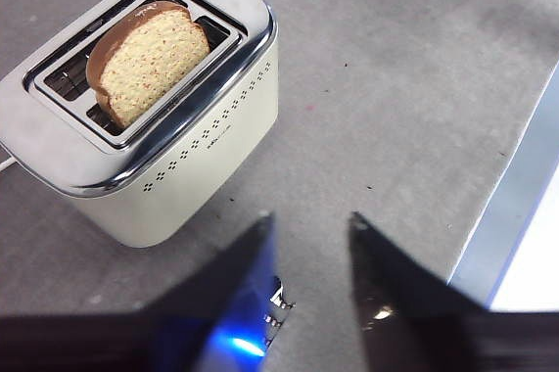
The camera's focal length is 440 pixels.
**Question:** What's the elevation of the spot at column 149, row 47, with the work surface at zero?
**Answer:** The spot at column 149, row 47 is 21.2 cm above the work surface.

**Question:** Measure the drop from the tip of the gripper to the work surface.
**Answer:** The fingertips are 37.3 cm off the work surface.

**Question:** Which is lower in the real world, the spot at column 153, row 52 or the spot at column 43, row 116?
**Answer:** The one that's lower is the spot at column 43, row 116.

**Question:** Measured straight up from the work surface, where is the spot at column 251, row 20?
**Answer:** The spot at column 251, row 20 is 17.8 cm above the work surface.

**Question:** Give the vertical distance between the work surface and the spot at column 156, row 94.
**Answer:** The spot at column 156, row 94 is 17.7 cm above the work surface.

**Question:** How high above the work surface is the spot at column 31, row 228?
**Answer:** Relative to the work surface, the height of the spot at column 31, row 228 is 0.0 cm.

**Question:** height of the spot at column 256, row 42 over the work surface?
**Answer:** Relative to the work surface, the height of the spot at column 256, row 42 is 17.7 cm.

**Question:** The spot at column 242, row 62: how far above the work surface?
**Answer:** Relative to the work surface, the height of the spot at column 242, row 62 is 17.7 cm.

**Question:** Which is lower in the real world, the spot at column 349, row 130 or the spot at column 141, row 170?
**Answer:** Of the spot at column 349, row 130 and the spot at column 141, row 170, the spot at column 349, row 130 is lower.

